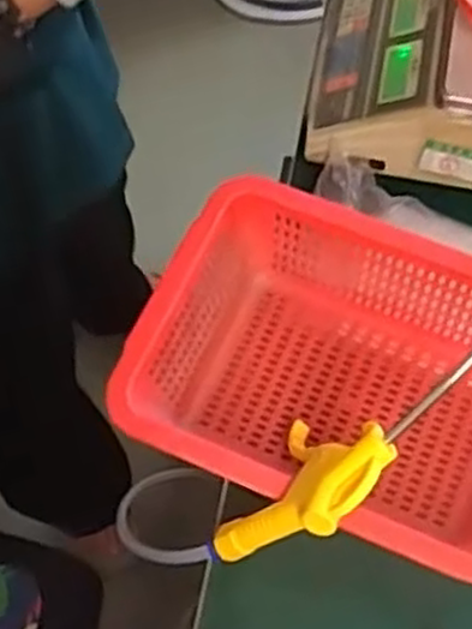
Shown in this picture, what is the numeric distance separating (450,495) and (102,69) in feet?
1.734

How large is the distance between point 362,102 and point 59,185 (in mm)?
289

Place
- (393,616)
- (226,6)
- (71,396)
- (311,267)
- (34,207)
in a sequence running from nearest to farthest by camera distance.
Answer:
(393,616) < (311,267) < (34,207) < (71,396) < (226,6)

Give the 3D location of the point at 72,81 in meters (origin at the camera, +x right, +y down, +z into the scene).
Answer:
(-0.141, -0.202, 0.800)

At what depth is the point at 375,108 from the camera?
0.688m

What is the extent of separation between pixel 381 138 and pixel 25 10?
269 mm

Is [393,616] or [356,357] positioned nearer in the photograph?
[393,616]

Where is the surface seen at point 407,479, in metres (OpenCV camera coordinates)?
(0.117, 0.112, 0.593)

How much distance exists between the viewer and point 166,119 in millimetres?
2052

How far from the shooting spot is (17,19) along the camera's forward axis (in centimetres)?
54.9

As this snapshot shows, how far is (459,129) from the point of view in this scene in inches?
25.60

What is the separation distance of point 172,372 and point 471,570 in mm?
229

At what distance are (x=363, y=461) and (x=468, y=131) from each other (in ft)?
0.989

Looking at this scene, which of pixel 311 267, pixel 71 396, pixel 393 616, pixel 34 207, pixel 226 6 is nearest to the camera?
pixel 393 616

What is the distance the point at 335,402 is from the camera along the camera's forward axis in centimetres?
62.3

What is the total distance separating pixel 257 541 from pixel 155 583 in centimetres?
81.0

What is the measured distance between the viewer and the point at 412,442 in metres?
0.602

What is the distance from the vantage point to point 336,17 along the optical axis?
2.493ft

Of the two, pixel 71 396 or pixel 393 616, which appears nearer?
pixel 393 616

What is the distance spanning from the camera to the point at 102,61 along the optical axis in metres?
0.876

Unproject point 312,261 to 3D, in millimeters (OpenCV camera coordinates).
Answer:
(55, -37, 628)

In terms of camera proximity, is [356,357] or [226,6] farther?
[226,6]

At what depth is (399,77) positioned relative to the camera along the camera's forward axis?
70.1cm
